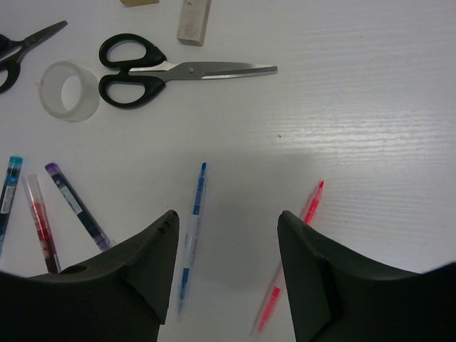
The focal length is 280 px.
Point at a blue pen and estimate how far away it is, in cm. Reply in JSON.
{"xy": [193, 228], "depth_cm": 24.3}
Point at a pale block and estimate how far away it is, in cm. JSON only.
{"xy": [194, 21], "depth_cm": 22.6}
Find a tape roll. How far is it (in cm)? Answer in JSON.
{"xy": [68, 100], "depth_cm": 26.6}
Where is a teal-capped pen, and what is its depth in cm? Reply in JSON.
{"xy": [8, 185], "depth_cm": 27.8}
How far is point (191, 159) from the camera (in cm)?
24.3
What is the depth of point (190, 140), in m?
0.24
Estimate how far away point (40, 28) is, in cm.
26.8
